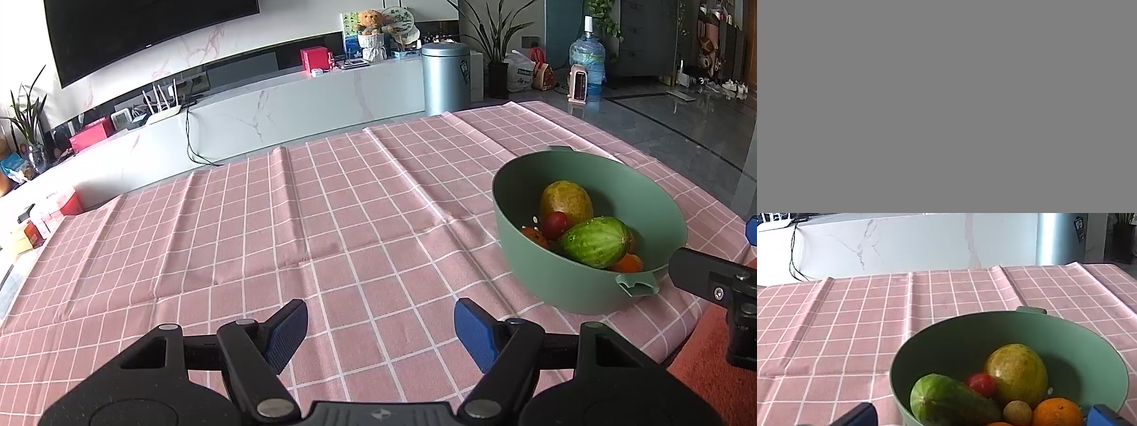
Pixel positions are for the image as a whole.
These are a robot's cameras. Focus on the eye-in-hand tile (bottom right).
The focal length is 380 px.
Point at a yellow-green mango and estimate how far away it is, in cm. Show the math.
Position in the image: (1016, 374)
Edges: (1003, 345), (1032, 407)
Size in the image = sqrt((1032 - 1003)^2 + (407 - 345)^2) = 68 px
Physical size ≈ 6.4 cm
Depth = focal length * physical size / size in the image = 380 * 6.4 / 68 = 35.8 cm
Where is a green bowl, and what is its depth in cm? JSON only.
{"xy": [1105, 382], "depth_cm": 32.3}
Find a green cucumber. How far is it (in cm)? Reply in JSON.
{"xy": [952, 407], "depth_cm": 22.4}
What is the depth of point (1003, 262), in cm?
195.0
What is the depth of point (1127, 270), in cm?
197.5
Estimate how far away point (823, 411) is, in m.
0.36
